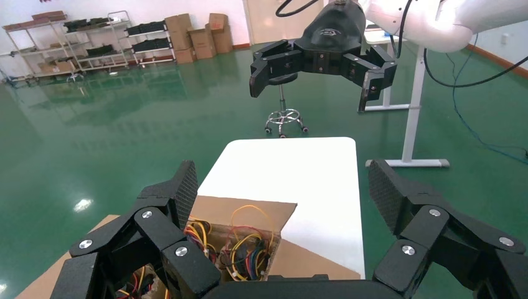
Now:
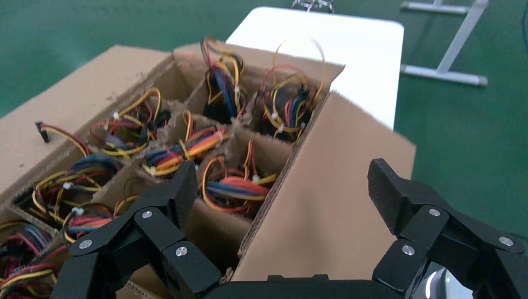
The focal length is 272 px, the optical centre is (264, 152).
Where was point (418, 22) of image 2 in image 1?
[376, 121]
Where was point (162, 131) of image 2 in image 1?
[145, 297]
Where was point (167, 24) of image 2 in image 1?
[157, 156]
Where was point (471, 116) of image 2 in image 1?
[446, 197]
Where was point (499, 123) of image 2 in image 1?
[472, 198]
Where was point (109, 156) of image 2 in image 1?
out of view
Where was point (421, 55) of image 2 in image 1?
[388, 148]
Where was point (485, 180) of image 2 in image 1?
hidden
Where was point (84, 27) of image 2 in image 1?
[82, 171]
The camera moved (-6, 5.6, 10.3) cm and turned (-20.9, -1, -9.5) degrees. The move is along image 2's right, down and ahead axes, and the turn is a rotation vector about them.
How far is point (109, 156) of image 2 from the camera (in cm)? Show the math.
Match in image 1: out of view, so can't triangulate
Depth: about 30.9 cm
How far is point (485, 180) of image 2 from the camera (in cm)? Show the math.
Match in image 1: hidden, so can't triangulate
Depth: about 124.9 cm
